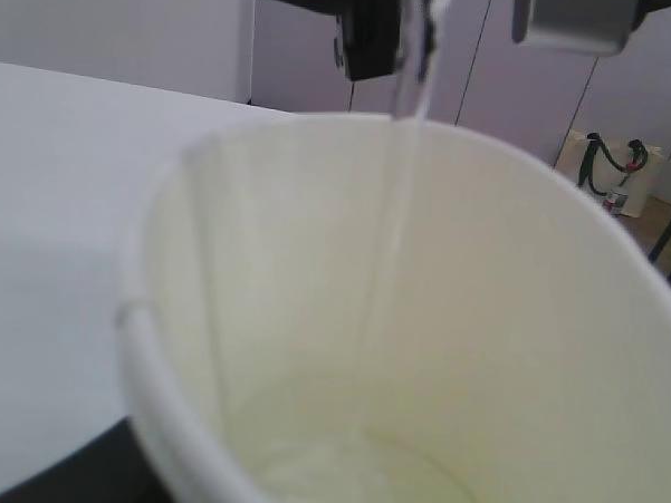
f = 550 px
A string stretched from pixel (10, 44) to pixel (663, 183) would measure 80.7 in.
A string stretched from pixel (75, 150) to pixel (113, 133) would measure 1.4 in.
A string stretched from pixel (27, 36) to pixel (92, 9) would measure 5.6 in.
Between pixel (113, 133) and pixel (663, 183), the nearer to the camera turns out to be pixel (113, 133).
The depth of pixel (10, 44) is 25.7 in.
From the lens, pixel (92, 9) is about 31.0 in away.
